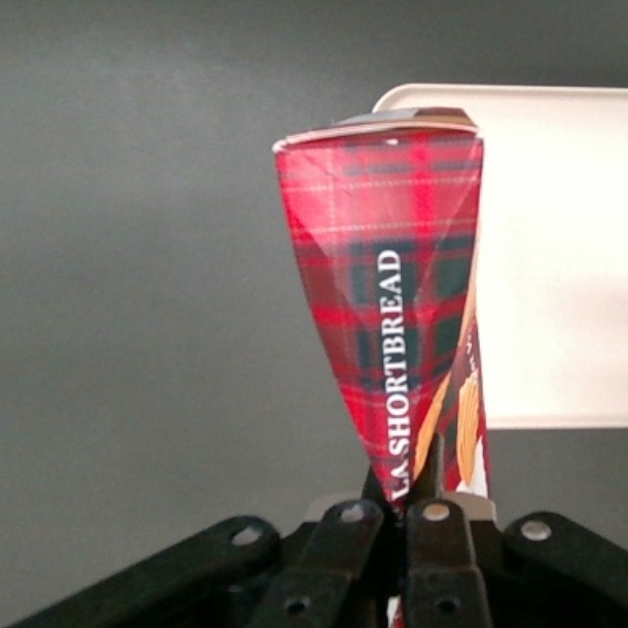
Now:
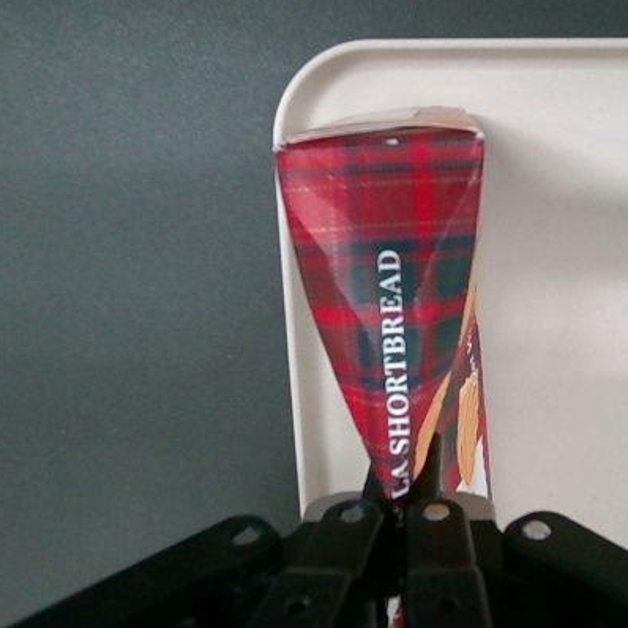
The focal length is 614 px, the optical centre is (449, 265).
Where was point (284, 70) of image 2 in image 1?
[370, 96]
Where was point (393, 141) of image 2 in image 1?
moved
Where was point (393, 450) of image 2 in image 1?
moved
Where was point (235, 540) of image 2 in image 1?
on the gripper
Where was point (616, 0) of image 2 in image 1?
[527, 69]
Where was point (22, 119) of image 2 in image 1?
[243, 116]
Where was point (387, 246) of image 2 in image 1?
moved
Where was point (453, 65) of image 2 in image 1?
[451, 96]
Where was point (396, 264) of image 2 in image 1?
moved
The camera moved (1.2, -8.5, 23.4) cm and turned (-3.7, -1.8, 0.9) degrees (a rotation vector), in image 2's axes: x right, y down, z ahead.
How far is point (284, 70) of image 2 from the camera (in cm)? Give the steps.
Match in image 1: (370, 96)
Lens distortion: small
With the camera's turn undone = (370, 96) rotated by (3.7, 1.8, -0.9) degrees = (385, 54)
Disparity in x = 385 − 284 = 101 px
Pixels from centre = 385 − 449 = -64 px
Depth = (focal length × move right − pixels from centre × move ahead) / disparity = (614 × 1.2 − (-64) × 23.4) / 101 = (736.8 − (-1497.6)) / 101 = 2234.4 / 101 = 22.1 cm
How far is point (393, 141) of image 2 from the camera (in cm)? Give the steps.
Match in image 1: it moved, so can't triangulate
Estimated depth ≈ 11.6 cm
